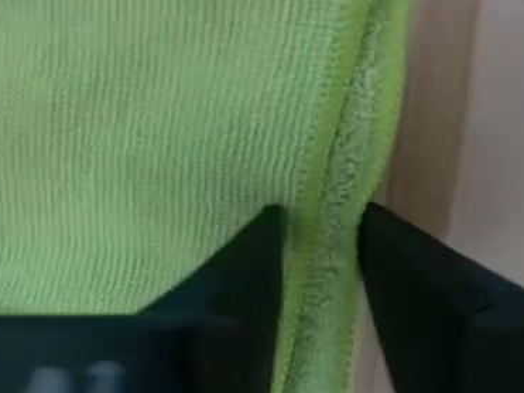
- how far in front of the tool tip is the green towel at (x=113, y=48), along the approach
(Unit: cm)
- Approximately 0.7cm
- Which side of the fingers is the green towel on, and how far over? (Unit: cm)
- Left 4.7cm
- To point directly at the green towel, which way does the arm need to shift in the wrist camera view, upward or downward?
- Up
